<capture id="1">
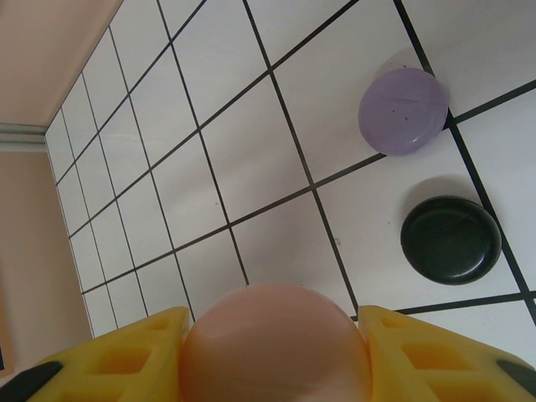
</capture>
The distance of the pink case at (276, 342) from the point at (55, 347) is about 64.6 cm.
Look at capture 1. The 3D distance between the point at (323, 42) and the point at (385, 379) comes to 22.2 cm.
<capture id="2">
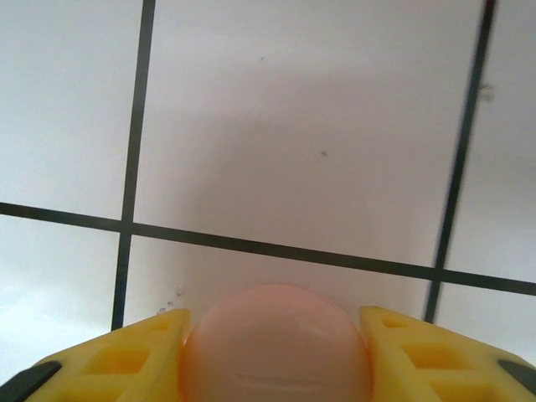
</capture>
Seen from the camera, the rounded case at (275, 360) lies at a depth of 7.8 cm.
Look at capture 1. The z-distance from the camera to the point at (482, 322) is 18.6 cm.
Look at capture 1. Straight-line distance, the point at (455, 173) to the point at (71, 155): 55.5 cm.
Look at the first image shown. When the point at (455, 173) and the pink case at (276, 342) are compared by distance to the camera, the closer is the pink case at (276, 342).
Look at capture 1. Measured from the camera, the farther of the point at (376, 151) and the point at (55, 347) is the point at (55, 347).
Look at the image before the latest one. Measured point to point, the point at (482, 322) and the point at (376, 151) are 11.7 cm apart.
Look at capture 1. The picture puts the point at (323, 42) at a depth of 23.1 cm.
